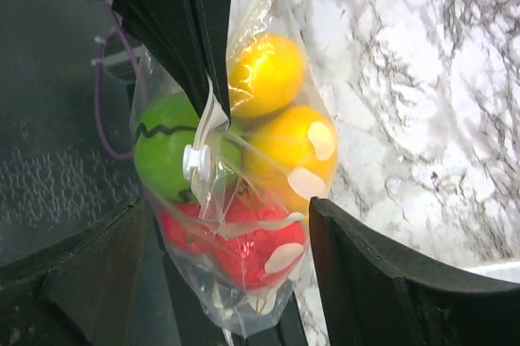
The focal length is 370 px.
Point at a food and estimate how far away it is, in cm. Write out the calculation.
Pixel: (266, 76)
Endpoints: (267, 33), (267, 112)
Span in the image = 112 - 33 = 79 px
Real span ≈ 4.7 cm
Distance = focal length · real span / span in the image = 370 · 4.7 / 79 = 22.0 cm
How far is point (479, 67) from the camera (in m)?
0.48
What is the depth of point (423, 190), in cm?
46.7
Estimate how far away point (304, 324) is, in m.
0.46
